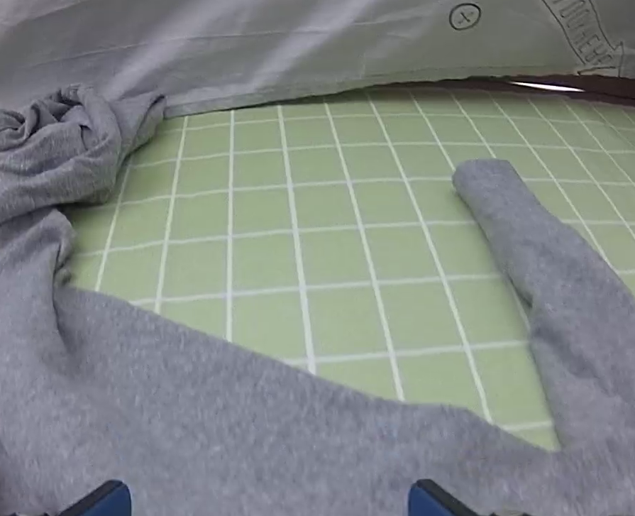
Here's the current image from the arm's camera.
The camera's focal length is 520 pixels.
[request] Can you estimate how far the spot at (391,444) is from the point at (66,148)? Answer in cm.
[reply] Around 28.1cm.
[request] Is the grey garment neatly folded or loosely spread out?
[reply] It is loosely spread out, with a bunched-up part on the left.
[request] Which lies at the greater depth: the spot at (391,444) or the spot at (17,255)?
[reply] The spot at (17,255) is the farther one.
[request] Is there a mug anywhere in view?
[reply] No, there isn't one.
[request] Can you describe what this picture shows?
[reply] A grey piece of clothing lies rumpled on a light green surface with a white grid pattern, with a pale fabric along the back and two dark-and-blue gripper tips at the bottom edge.
